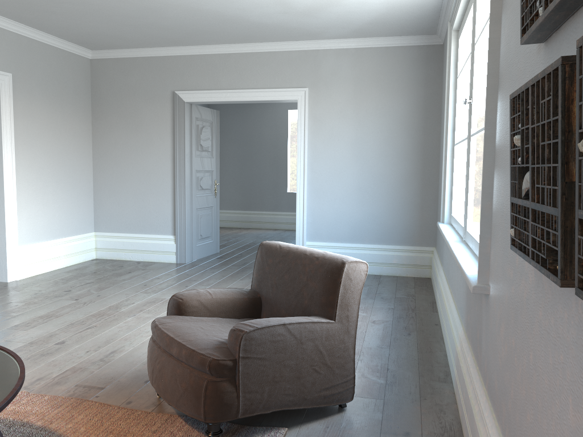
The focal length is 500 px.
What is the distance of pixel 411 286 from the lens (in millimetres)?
5410

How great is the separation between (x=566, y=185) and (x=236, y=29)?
5104mm

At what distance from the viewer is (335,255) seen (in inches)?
103

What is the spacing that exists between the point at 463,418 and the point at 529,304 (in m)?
1.28

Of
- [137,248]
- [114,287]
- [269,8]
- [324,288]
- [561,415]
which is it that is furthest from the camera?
[137,248]

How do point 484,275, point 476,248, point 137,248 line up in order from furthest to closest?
1. point 137,248
2. point 476,248
3. point 484,275

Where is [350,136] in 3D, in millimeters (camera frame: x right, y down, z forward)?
(696, -933, 5965)

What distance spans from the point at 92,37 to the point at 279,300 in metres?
4.58

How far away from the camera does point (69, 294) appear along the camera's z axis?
489cm

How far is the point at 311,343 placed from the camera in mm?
2378

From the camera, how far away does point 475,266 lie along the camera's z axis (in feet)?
8.04

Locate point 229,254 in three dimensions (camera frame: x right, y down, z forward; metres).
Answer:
(-0.89, 0.57, 7.27)

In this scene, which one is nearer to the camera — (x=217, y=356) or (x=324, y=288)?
(x=217, y=356)

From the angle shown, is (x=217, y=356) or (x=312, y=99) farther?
(x=312, y=99)

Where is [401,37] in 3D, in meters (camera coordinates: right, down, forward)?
(1.23, -2.00, 5.67)

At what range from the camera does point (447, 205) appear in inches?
174

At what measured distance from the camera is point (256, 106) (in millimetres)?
10331

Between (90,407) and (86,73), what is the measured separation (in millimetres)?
5167

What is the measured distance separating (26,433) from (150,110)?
15.9 ft

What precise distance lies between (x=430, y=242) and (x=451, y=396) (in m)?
3.24

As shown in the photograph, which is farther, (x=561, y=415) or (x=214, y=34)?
(x=214, y=34)

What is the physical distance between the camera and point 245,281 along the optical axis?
556cm

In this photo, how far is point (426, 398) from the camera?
9.02 ft
